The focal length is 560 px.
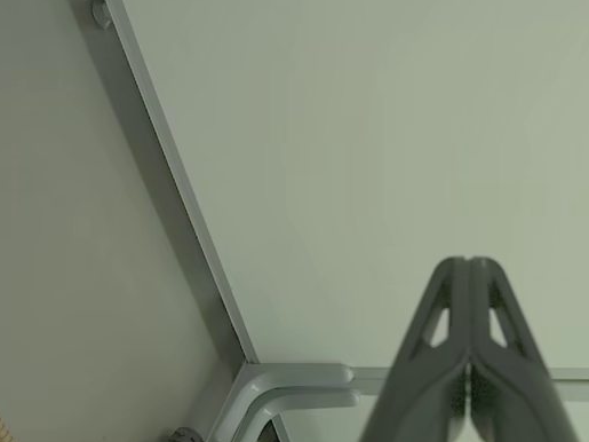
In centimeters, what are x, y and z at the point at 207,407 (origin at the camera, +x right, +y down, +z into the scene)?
(-13.7, 30.6, 97.8)

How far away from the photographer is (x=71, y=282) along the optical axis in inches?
28.55

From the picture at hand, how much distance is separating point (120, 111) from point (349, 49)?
1.098ft

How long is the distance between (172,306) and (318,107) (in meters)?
0.40

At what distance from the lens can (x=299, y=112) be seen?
0.69m

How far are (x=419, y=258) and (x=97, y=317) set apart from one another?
1.336ft

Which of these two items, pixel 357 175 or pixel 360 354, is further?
pixel 360 354

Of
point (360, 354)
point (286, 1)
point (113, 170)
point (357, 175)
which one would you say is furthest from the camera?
point (360, 354)

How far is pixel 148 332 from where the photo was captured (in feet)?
2.79

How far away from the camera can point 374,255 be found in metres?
0.78

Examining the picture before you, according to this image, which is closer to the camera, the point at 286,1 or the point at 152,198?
the point at 286,1

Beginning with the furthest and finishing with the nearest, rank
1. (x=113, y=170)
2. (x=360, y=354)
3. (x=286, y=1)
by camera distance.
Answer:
(x=360, y=354) > (x=113, y=170) > (x=286, y=1)

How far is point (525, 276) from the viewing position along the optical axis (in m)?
0.72

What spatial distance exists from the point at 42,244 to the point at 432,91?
0.46 metres

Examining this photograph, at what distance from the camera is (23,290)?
667 millimetres

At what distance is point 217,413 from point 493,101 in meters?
0.71

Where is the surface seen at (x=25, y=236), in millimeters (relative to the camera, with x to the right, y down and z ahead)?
(-271, 17, 672)

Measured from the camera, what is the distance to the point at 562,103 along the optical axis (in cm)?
58.3

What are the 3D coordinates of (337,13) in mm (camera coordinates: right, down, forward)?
(48, -221, 613)

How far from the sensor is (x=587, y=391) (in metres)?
0.79

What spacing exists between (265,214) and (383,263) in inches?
6.79

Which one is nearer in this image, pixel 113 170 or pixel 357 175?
pixel 357 175

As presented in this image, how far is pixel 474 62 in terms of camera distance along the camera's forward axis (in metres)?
0.59
